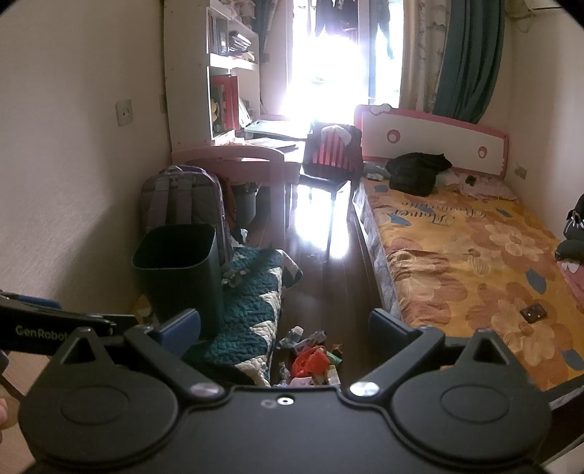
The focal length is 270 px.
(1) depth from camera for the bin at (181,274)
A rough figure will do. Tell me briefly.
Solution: 60 cm.
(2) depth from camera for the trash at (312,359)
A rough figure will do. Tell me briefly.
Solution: 104 cm.
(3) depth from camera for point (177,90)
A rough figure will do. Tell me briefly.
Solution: 92 cm.
